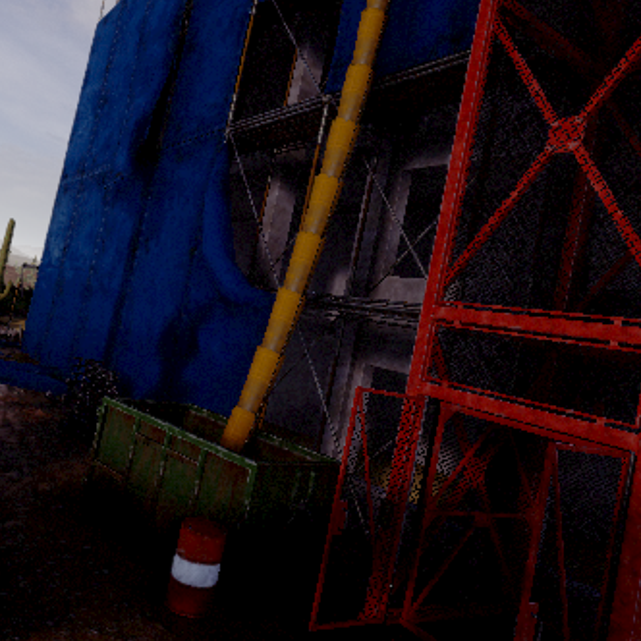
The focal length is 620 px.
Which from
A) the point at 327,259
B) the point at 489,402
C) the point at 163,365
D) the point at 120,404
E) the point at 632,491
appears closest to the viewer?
the point at 632,491

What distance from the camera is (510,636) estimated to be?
7.89m

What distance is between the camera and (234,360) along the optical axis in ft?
41.2

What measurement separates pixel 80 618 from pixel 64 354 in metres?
17.0

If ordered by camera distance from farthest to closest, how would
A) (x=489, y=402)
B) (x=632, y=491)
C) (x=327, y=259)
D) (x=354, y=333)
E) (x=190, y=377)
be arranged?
(x=327, y=259)
(x=190, y=377)
(x=354, y=333)
(x=489, y=402)
(x=632, y=491)

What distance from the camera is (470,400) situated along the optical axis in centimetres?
692

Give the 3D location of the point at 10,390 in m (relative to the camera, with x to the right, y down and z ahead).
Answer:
(-9.08, 2.06, 17.20)

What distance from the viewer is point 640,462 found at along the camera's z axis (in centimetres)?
556

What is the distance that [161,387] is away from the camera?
49.7ft

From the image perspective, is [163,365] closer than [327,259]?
Yes

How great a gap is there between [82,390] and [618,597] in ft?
45.6

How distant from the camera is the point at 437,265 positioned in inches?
298

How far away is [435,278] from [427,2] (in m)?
5.44

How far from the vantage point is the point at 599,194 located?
627 cm

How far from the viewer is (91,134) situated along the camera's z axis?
24662 mm

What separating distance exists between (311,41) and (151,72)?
6345 millimetres

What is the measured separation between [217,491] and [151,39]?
17385mm

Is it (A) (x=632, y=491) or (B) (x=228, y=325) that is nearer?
(A) (x=632, y=491)

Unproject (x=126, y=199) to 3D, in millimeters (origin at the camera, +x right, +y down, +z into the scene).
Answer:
(-6510, -4028, 19735)

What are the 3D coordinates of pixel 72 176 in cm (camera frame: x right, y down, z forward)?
(-1101, -636, 2581)

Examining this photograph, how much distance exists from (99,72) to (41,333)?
1169cm

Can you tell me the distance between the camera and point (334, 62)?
11904 millimetres
